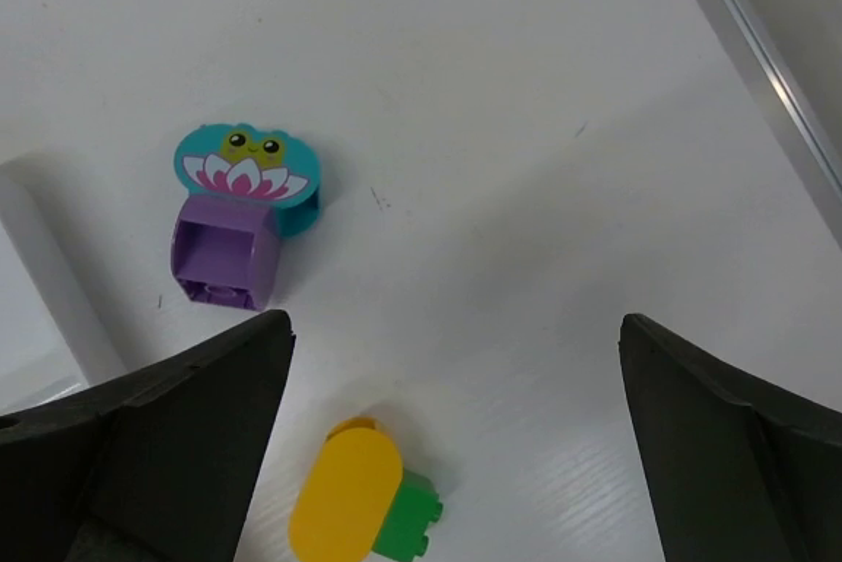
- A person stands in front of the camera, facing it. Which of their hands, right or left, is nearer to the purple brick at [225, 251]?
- Right.
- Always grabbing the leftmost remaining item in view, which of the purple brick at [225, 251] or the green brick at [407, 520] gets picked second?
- The green brick.
